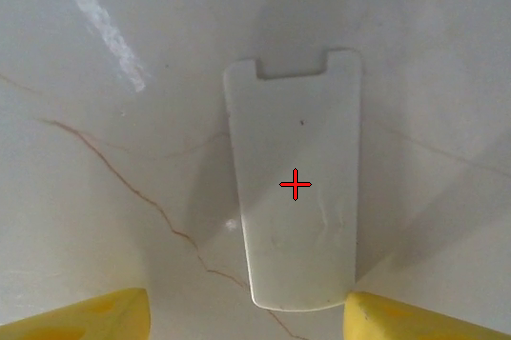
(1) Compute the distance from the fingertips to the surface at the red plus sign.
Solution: approximately 0.036 meters
